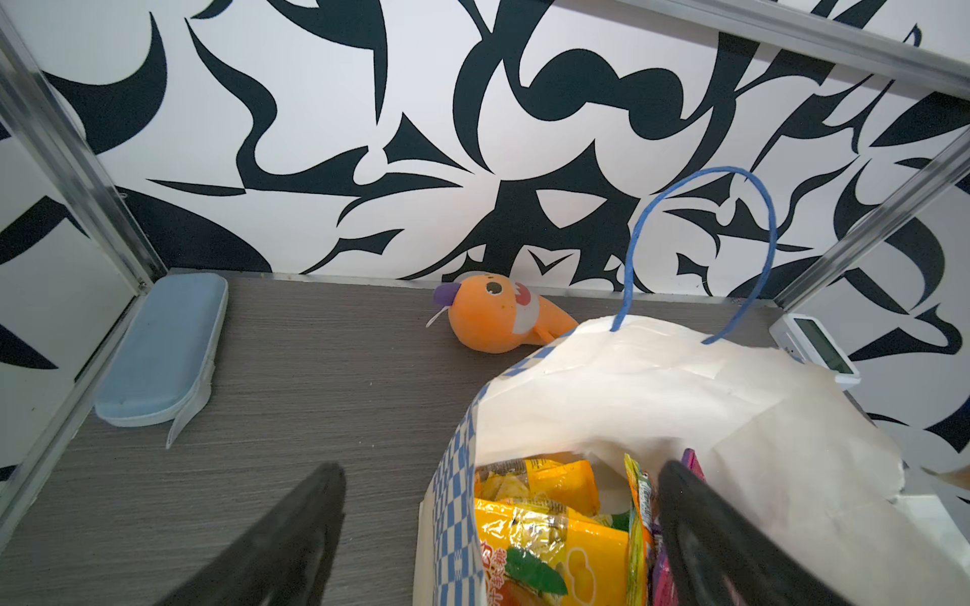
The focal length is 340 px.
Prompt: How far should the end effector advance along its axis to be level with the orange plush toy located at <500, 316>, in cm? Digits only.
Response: 30.6

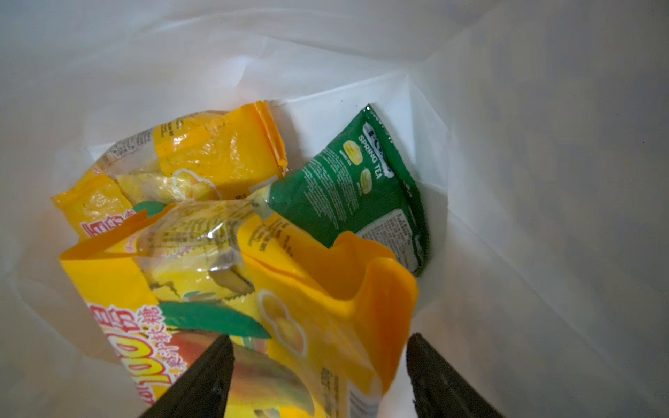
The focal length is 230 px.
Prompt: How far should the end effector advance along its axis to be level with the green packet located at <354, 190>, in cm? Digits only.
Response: 9.0

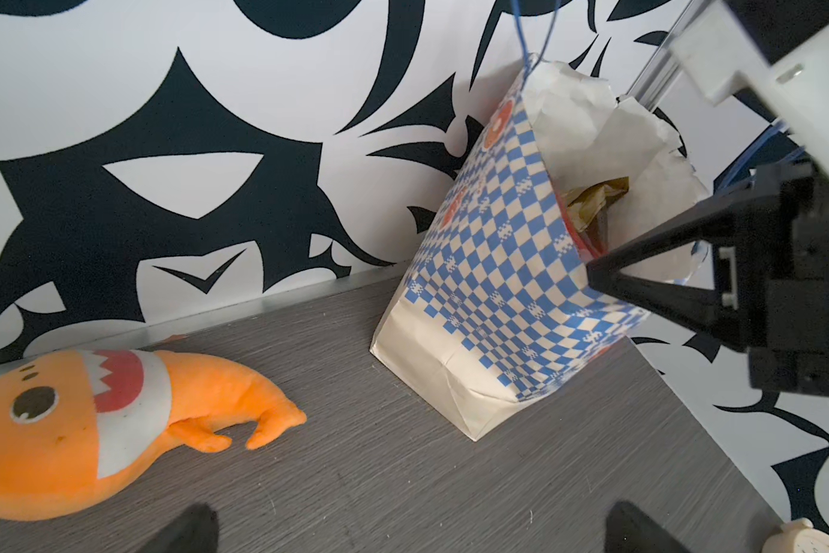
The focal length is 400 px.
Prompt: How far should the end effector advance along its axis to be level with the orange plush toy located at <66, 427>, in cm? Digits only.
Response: 13.0

